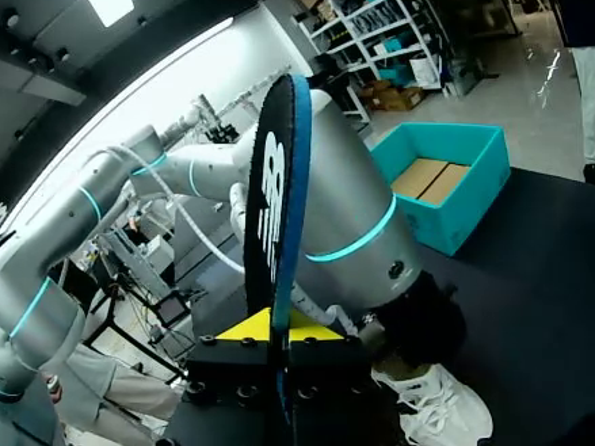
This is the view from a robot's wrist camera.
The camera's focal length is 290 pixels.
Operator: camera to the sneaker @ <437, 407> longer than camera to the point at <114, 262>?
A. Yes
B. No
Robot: B
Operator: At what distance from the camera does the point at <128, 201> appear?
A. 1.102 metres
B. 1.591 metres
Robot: B
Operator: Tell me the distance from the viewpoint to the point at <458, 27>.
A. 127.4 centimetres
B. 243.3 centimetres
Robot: B
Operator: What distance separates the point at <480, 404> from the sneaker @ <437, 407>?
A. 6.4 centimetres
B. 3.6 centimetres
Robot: A
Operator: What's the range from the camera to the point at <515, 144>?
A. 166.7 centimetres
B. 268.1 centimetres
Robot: A
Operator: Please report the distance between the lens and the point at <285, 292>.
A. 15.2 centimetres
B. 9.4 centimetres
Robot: B
